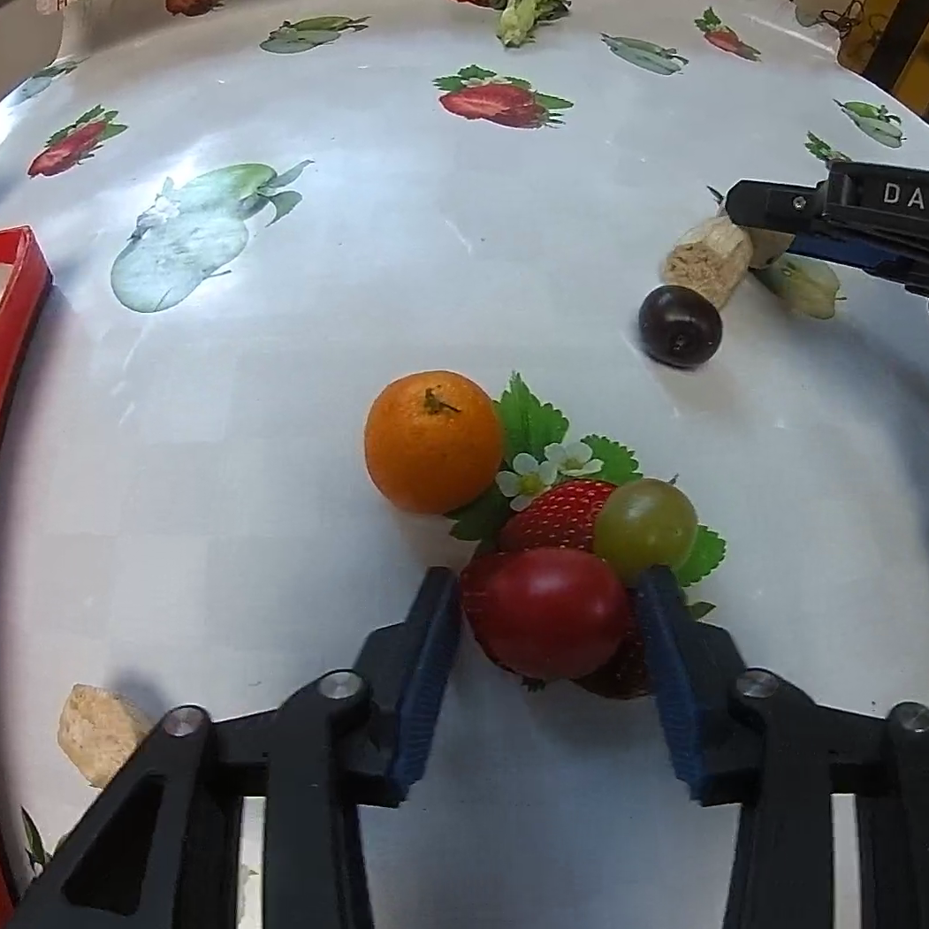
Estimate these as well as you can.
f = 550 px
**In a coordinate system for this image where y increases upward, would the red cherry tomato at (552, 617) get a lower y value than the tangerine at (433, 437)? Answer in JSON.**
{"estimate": "yes"}

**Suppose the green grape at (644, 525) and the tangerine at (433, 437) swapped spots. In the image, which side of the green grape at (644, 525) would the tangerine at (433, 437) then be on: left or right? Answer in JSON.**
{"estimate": "right"}

